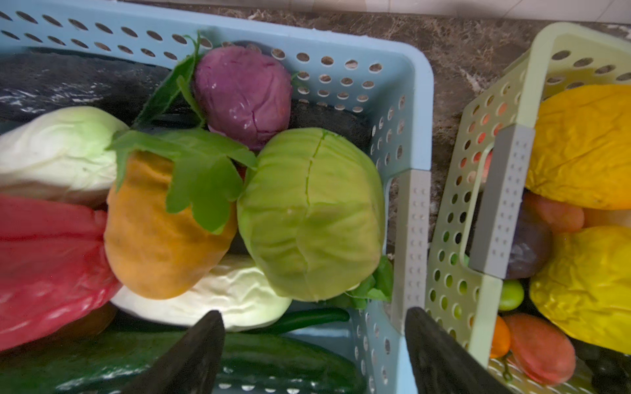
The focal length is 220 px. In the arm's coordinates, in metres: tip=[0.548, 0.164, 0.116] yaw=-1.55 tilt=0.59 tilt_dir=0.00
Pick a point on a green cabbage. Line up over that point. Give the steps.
Green cabbage: pixel (310, 204)
Going straight down, the gripper lands at: (312, 309)
Offset right in the picture ≈ -0.002 m
Offset up in the picture ≈ 0.046 m
Picture right, in the arm's axes = (cos(yaw), sin(yaw)) = (cos(-1.55), sin(-1.55)) = (0.021, -1.000)
Picture up, in the arm's axes = (-sin(yaw), cos(yaw)) = (1.000, 0.021)
Move = offset right * picture right + offset up * picture up = -0.002 * (0.021, -1.000) + 0.046 * (1.000, 0.021) = (0.046, 0.003) m
Goal = tip + move = (0.548, 0.164) + (0.046, 0.003) = (0.594, 0.167) m
Distance to move = sqrt(0.046^2 + 0.003^2) = 0.046 m
Already lined up (within 0.02 m)? 0.046 >= 0.02, so no
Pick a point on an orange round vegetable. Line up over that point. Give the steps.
Orange round vegetable: pixel (500, 346)
Going straight down, the gripper lands at: (312, 309)
Offset right in the picture ≈ 0.135 m
Offset up in the picture ≈ -0.045 m
Picture right, in the arm's axes = (cos(yaw), sin(yaw)) = (cos(-1.55), sin(-1.55)) = (0.021, -1.000)
Picture up, in the arm's axes = (-sin(yaw), cos(yaw)) = (1.000, 0.021)
Move = offset right * picture right + offset up * picture up = 0.135 * (0.021, -1.000) + (-0.045) * (1.000, 0.021) = (-0.042, -0.136) m
Goal = tip + move = (0.548, 0.164) + (-0.042, -0.136) = (0.506, 0.028) m
Distance to move = sqrt((-0.042)^2 + (-0.136)^2) = 0.142 m
Already lined up (within 0.02 m)? 0.142 >= 0.02, so no
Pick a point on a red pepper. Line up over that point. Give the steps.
Red pepper: pixel (58, 279)
Going straight down, the gripper lands at: (312, 309)
Offset right in the picture ≈ -0.114 m
Offset up in the picture ≈ 0.016 m
Picture right, in the arm's axes = (cos(yaw), sin(yaw)) = (cos(-1.55), sin(-1.55)) = (0.021, -1.000)
Picture up, in the arm's axes = (-sin(yaw), cos(yaw)) = (1.000, 0.021)
Move = offset right * picture right + offset up * picture up = -0.114 * (0.021, -1.000) + 0.016 * (1.000, 0.021) = (0.014, 0.114) m
Goal = tip + move = (0.548, 0.164) + (0.014, 0.114) = (0.562, 0.278) m
Distance to move = sqrt(0.014^2 + 0.114^2) = 0.115 m
Already lined up (within 0.02 m)? 0.115 >= 0.02, so no
